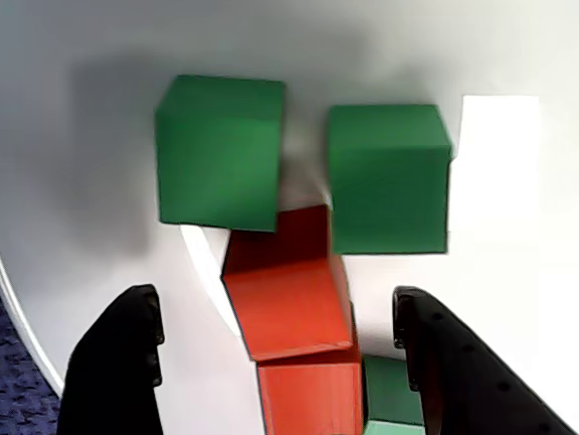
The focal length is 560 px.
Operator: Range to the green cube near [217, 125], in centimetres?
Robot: 8.9 centimetres
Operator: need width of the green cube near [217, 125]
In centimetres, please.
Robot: 2.1 centimetres
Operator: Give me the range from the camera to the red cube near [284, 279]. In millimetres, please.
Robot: 103 millimetres
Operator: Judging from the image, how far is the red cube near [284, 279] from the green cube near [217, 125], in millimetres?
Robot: 32 millimetres
